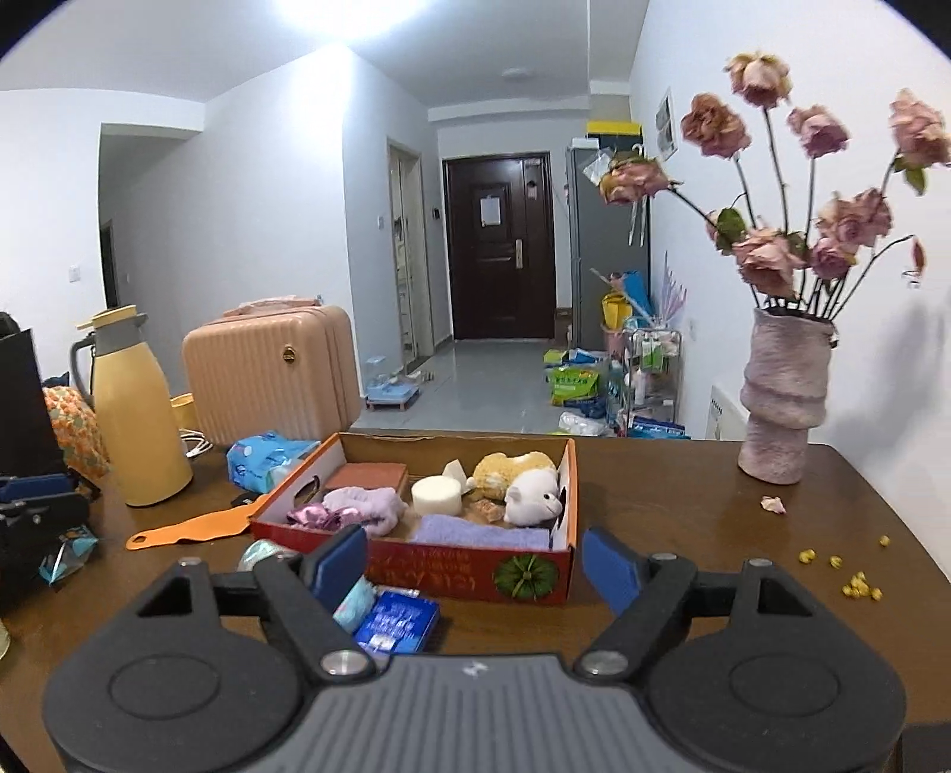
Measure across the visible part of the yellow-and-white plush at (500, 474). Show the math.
True span ≈ 8.4 cm
Endpoints: (478, 488), (537, 452)
Apparent span = √((537 − 478)² + (488 − 452)²) = 69 px
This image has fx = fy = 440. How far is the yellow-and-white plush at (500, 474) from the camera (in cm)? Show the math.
Depth = focal length × true span / apparent span = 440 × 8.4 / 69 = 53.6 cm
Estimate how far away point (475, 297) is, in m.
4.779
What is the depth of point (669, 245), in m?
2.076
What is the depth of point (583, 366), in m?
2.854
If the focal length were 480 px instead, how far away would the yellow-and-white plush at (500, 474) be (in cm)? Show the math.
Depth = focal length × true span / apparent span = 480 × 8.4 / 69 = 58.4 cm
